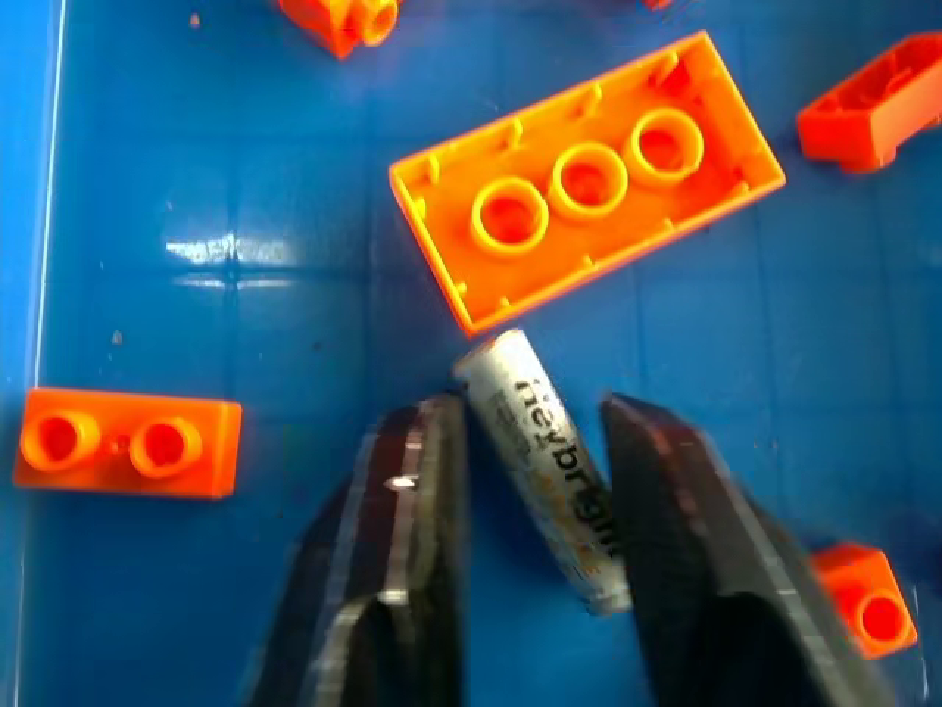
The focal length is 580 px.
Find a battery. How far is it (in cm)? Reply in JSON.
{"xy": [508, 389], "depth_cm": 9.3}
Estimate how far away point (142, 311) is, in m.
0.104
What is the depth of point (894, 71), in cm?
10.8
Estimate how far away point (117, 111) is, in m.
0.107
